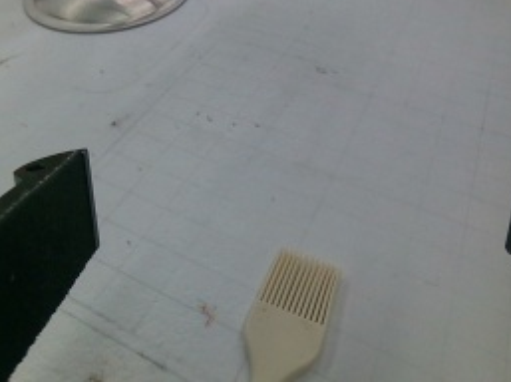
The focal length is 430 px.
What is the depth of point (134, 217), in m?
0.22
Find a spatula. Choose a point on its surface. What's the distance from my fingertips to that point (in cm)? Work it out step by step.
Where the fingertips would meet: pixel (295, 171), depth ≈ 11.4 cm
Spatula: pixel (293, 315), depth ≈ 17.9 cm
Ahead = object depth - fingertip depth = 17.9 - 11.4 = 6.5 cm
Right of the fingertips ≈ 0.5 cm
Down from the fingertips ≈ 6.4 cm
Distance = √(ahead² + right² + down²) = √(6.5² + 0.5² + 6.4²) = 9.1 cm
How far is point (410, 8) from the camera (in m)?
0.38
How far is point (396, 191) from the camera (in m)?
0.23
